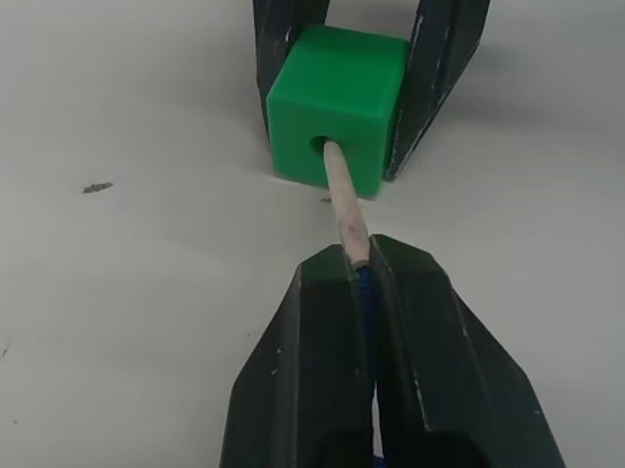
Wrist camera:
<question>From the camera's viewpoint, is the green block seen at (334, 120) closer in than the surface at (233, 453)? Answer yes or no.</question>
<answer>No.</answer>
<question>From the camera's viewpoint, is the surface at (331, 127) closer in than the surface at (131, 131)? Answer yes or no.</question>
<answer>Yes.</answer>
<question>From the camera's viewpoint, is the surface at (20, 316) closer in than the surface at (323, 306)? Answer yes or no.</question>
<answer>No.</answer>
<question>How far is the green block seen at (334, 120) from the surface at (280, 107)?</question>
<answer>1.3 centimeters.</answer>
